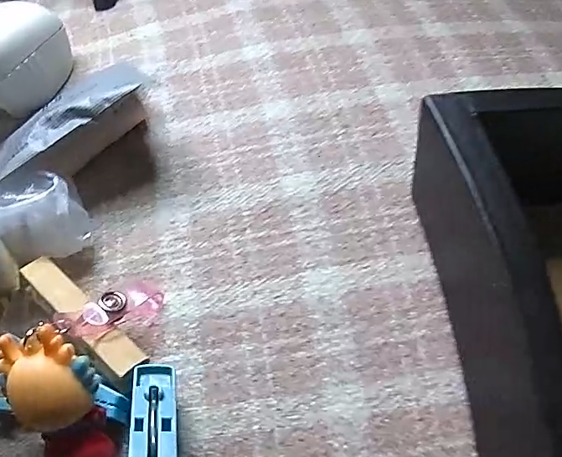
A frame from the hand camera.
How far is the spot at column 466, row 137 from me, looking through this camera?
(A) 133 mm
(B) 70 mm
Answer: (A)
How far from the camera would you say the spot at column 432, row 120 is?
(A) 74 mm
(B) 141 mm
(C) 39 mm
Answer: (B)
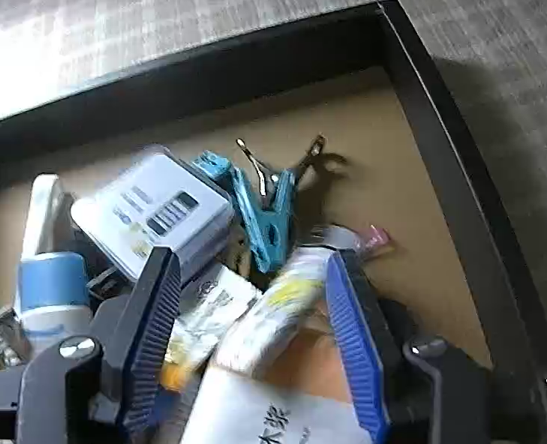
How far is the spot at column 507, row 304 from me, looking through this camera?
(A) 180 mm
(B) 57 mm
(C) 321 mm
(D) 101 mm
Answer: (A)
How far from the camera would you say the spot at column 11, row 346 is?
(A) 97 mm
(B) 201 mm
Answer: (B)
